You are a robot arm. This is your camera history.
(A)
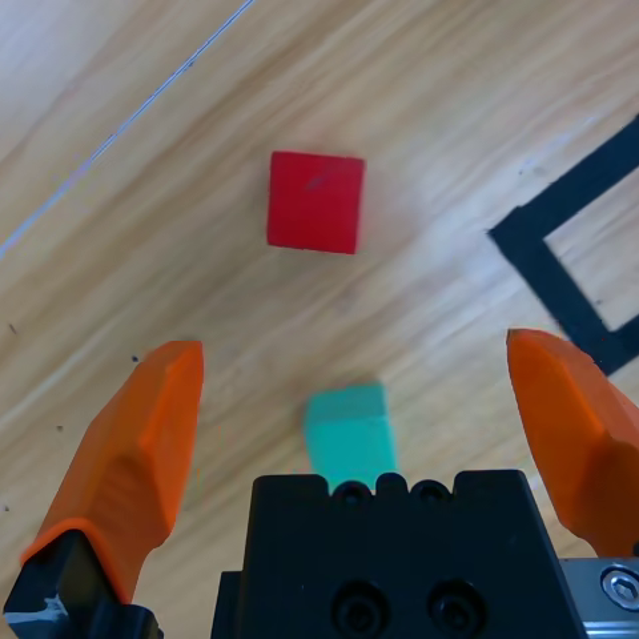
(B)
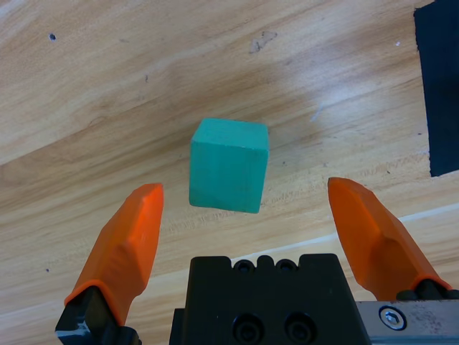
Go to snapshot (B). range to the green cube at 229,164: 148 mm
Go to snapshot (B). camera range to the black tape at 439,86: 158 mm
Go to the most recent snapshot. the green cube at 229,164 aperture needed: 40 mm
